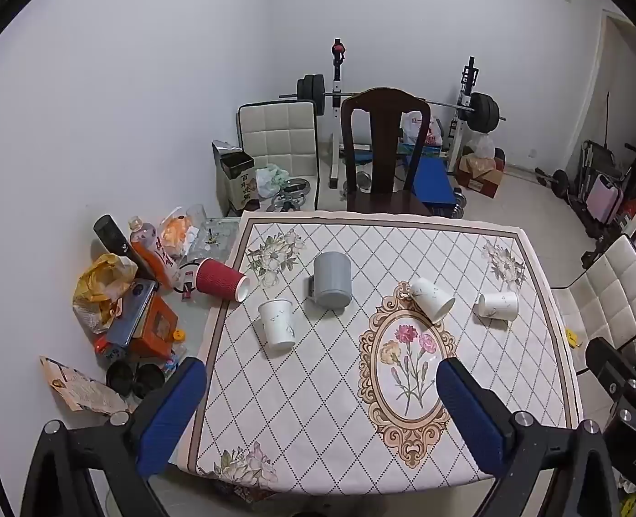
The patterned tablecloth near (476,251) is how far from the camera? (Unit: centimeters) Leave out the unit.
71.0
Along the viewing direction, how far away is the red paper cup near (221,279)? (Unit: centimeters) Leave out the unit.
60.0
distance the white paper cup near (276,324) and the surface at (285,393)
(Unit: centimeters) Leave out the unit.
14.0
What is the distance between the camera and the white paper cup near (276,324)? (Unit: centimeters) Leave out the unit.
53.5
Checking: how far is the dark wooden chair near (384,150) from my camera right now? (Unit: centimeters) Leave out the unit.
126.8
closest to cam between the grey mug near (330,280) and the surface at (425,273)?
grey mug near (330,280)
